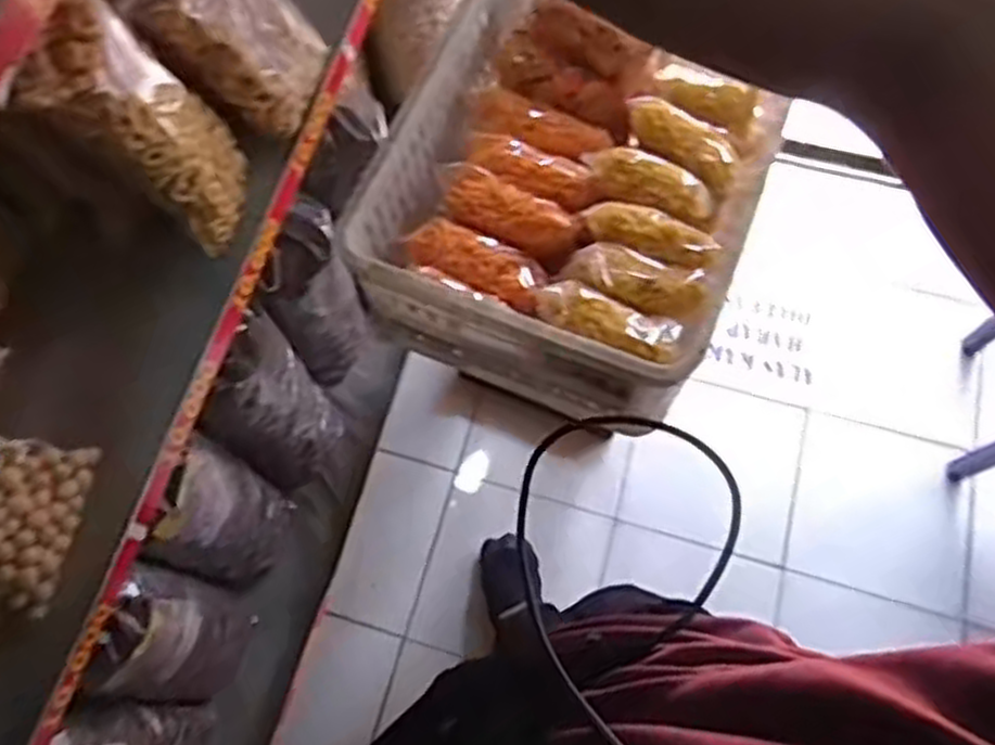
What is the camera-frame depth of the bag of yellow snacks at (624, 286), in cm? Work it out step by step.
Opposite edges: (568, 259), (702, 301)
Physical size across the line of sight ~ 15.2 cm
Size in pixels = sqrt((702 - 568)**2 + (301 - 259)**2) = 140 px
Focal length ~ 850 px
Depth = focal length * physical size / size in pixels = 850 * 15.2 / 140 = 92.3 cm
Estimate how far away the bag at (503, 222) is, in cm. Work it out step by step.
Opposite edges: (442, 179), (574, 249)
Physical size across the line of sight ~ 18.8 cm
Size in pixels = sqrt((574 - 442)**2 + (249 - 179)**2) = 149 px
Depth = focal length * physical size / size in pixels = 850 * 18.8 / 149 = 107.2 cm
